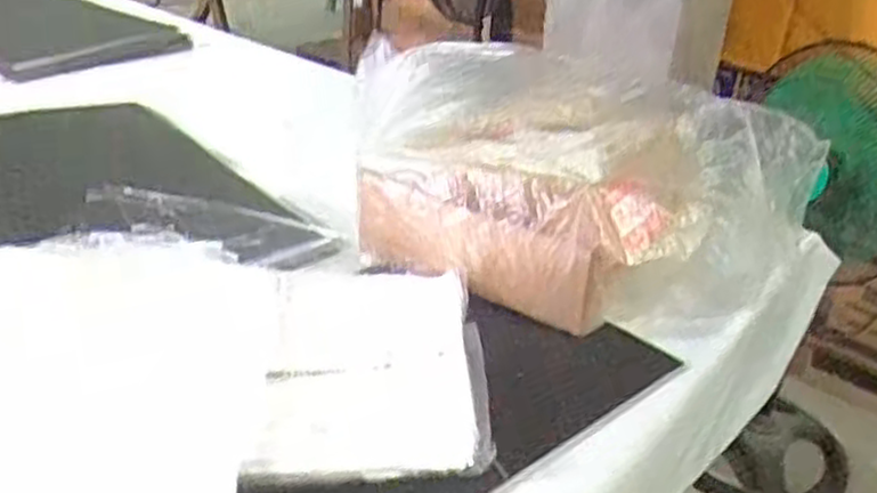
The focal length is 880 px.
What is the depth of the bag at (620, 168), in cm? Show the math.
Opposite edges: (358, 130), (801, 238)
True size ≈ 38.5 cm
Apparent size = √((801 − 358)² + (238 − 130)²) = 456 px
Distance from the camera = focal length × true size ÷ apparent size = 880 × 38.5 ÷ 456 = 74.3 cm
